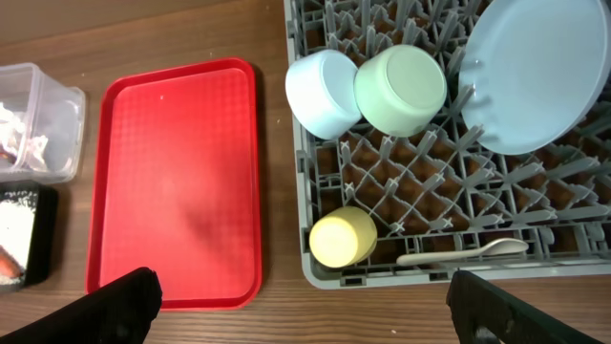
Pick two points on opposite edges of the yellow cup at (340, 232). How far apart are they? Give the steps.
Real span ≈ 6.1 cm
Edges: (331, 213), (355, 263)
Apparent span = √((355 - 331)² + (263 - 213)²) = 55 px
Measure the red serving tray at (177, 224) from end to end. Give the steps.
Real span ≈ 40.5 cm
Edges: (173, 69), (173, 309)
Apparent span = 309 - 69 = 240 px
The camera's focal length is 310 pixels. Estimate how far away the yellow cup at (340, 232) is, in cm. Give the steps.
Depth = focal length × real span / apparent span = 310 × 6.1 / 55 = 34.4 cm
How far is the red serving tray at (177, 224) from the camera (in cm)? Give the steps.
Depth = focal length × real span / apparent span = 310 × 40.5 / 240 = 52.3 cm
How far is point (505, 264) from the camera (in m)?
0.35
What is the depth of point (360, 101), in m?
0.39
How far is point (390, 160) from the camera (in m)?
0.45
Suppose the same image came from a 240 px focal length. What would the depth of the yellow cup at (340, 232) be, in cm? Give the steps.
Depth = focal length × real span / apparent span = 240 × 6.1 / 55 = 26.6 cm
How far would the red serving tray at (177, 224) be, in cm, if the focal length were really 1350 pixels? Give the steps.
Depth = focal length × real span / apparent span = 1350 × 40.5 / 240 = 227.8 cm
